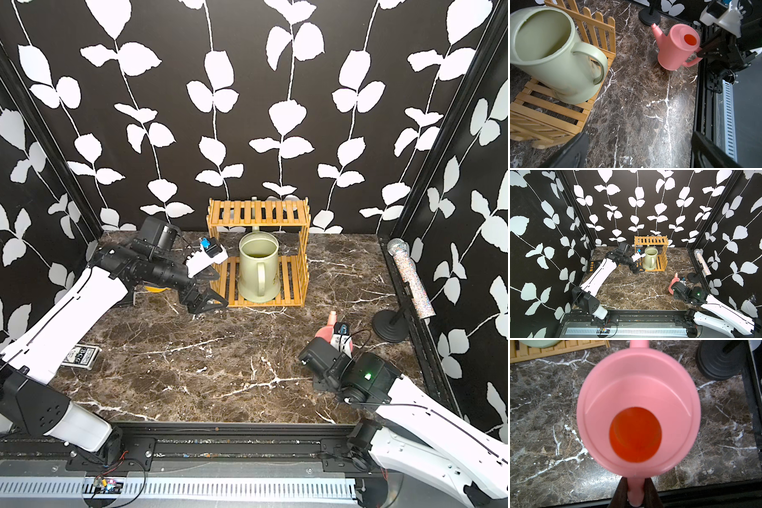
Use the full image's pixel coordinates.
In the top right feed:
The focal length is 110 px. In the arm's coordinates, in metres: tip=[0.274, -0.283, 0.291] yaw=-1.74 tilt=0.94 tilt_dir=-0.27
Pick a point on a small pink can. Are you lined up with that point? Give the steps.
Small pink can: pixel (676, 47)
Where the gripper would land, going straight down: (627, 133)
Error right in the picture: about 0.118 m
Error up in the picture: about 0.199 m
Picture right, in the arm's axes = (cos(yaw), sin(yaw)) = (cos(-1.74), sin(-1.74)) = (-0.168, -0.986)
Picture up, in the arm's axes = (-sin(yaw), cos(yaw)) = (0.986, -0.168)
Move = error right * picture right + error up * picture up = 0.118 * (-0.168, -0.986) + 0.199 * (0.986, -0.168) = (0.176, -0.150) m
New position = tip + move = (0.274, -0.283) + (0.176, -0.150) = (0.450, -0.433) m
Distance to move = sqrt(0.176^2 + (-0.150)^2) = 0.231 m
Lined up (within 0.02 m)? 0.231 >= 0.02, so no
